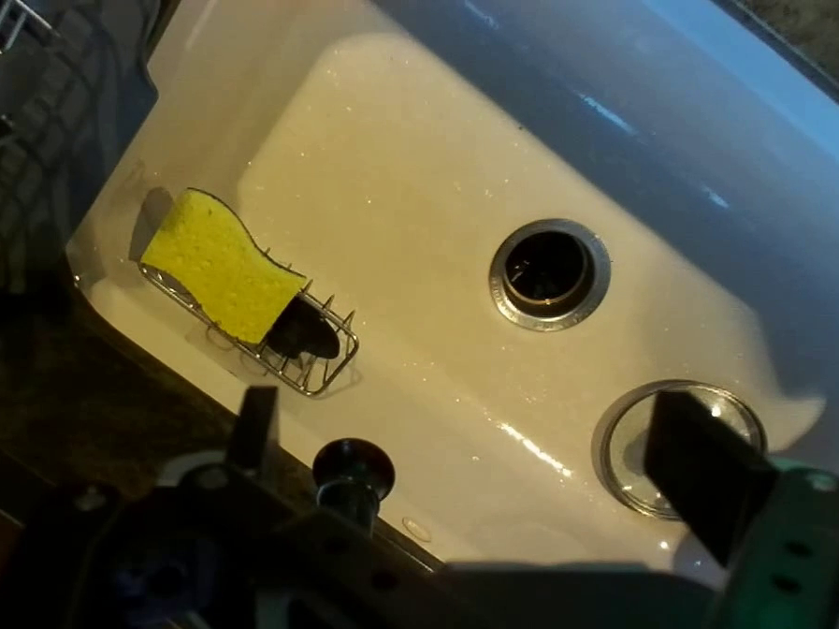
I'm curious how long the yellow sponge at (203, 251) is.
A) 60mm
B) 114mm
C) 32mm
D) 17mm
B) 114mm
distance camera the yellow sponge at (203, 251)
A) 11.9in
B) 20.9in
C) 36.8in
B) 20.9in
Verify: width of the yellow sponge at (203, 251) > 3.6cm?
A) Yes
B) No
A) Yes
